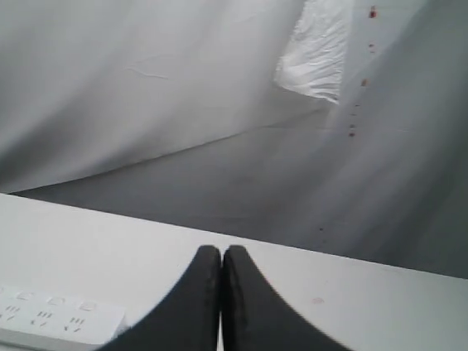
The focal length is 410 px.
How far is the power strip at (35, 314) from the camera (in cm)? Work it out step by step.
Physical size ≈ 7.1 cm
Edge pixels: (30, 347), (40, 292)
Apparent size = sqrt((40 - 30)^2 + (347 - 292)^2) = 56 px
Distance from the camera = focal length * physical size / apparent size = 410 * 7.1 / 56 = 52.0 cm
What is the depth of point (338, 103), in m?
0.845
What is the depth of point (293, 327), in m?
0.073
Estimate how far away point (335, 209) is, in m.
0.935
